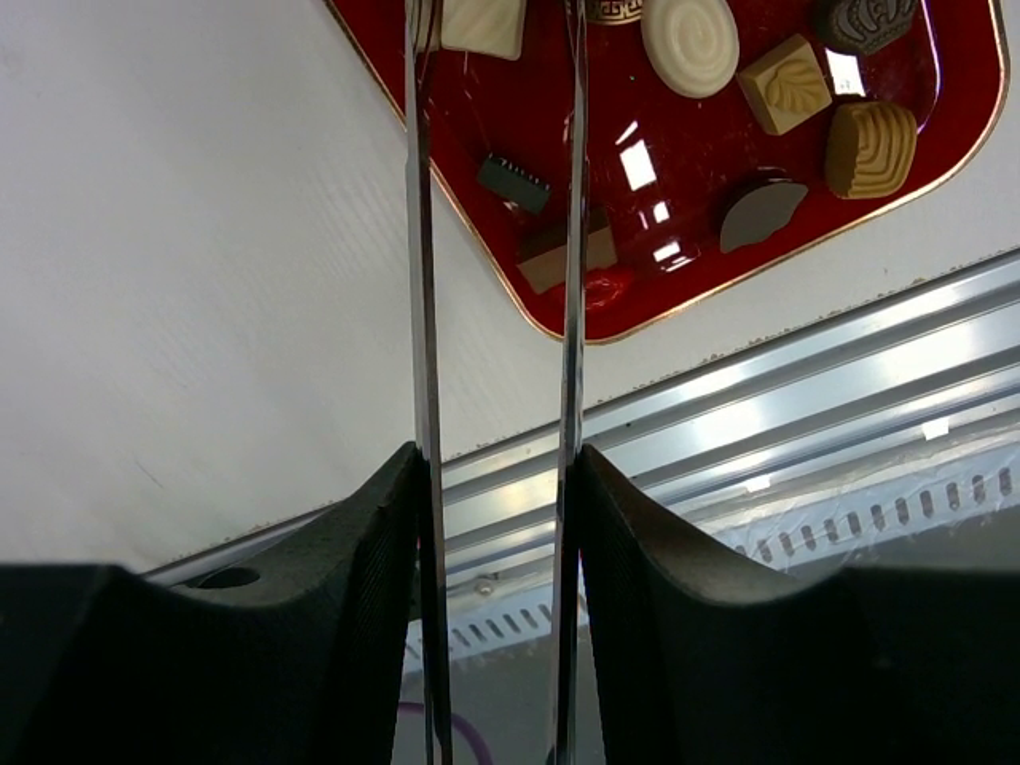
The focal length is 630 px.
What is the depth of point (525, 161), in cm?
22.2
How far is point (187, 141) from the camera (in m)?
0.23
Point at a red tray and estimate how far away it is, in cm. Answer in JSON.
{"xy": [501, 107], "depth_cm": 21.3}
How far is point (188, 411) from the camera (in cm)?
29.2
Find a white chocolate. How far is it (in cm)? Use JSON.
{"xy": [692, 43], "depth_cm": 19.1}
